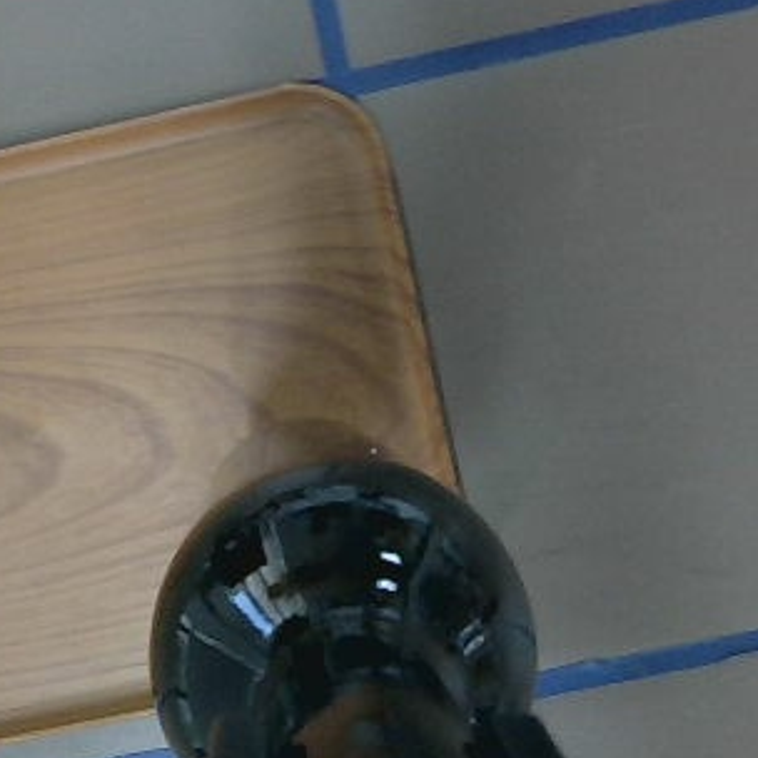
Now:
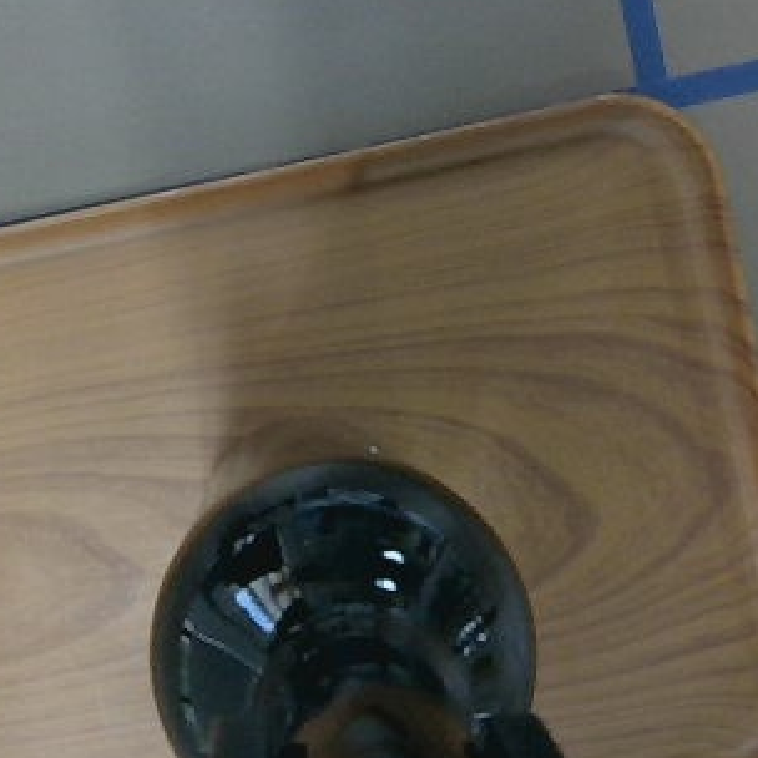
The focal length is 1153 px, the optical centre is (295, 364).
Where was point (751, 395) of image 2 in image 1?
[423, 336]
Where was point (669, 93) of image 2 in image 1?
[351, 83]
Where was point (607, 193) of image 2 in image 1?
[301, 166]
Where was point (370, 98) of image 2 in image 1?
[106, 86]
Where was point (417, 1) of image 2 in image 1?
[145, 4]
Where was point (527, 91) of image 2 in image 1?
[237, 80]
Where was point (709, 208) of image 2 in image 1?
[386, 178]
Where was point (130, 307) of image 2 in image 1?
out of view
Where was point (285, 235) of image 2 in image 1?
[35, 202]
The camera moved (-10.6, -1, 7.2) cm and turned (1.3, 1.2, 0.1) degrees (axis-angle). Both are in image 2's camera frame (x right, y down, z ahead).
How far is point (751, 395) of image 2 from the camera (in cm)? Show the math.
In image 1: (423, 336)
Lens distortion: small
Without the rotation = (423, 336) rotated by (-1.3, -1.2, -0.1) degrees = (399, 362)
Disparity in x = 399 - 751 = -352 px
Pixels from centre = 399 - 295 = 104 px
Depth = (focal length * move right - pixels from centre * move ahead) / disparity = (1153 * (-10.6) - 104 * 7.2) / (-352) = (-12221.8 - 748.8) / (-352) = -12970.6 / (-352) = 36.8 cm
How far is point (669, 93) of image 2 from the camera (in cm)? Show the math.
In image 1: (351, 83)
Lens distortion: small
Without the rotation = (351, 83) rotated by (-1.3, -1.2, -0.1) degrees = (326, 111)
Disparity in x = 326 - 669 = -343 px
Pixels from centre = 326 - 295 = 31 px
Depth = (focal length * move right - pixels from centre * move ahead) / disparity = (1153 * (-10.6) - 31 * 7.2) / (-343) = (-12221.8 - 223.2) / (-343) = -12445 / (-343) = 36.3 cm
